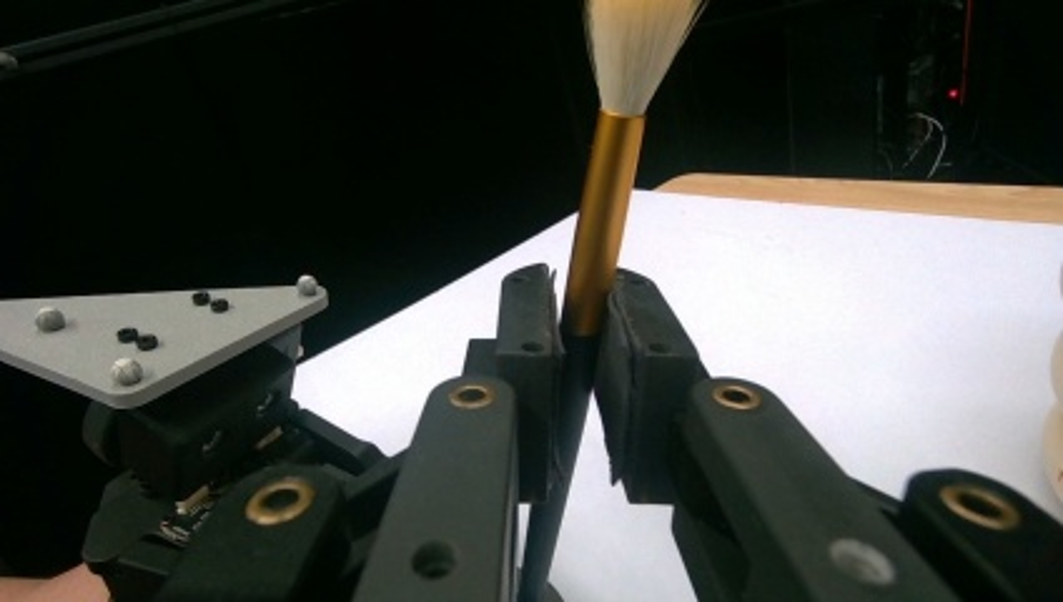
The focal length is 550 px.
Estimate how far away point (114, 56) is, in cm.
73.4
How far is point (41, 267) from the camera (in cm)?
72.1
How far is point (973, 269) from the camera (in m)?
0.303
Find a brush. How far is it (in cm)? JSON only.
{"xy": [625, 73], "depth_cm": 8.0}
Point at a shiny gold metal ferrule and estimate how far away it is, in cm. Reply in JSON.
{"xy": [617, 131], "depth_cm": 8.4}
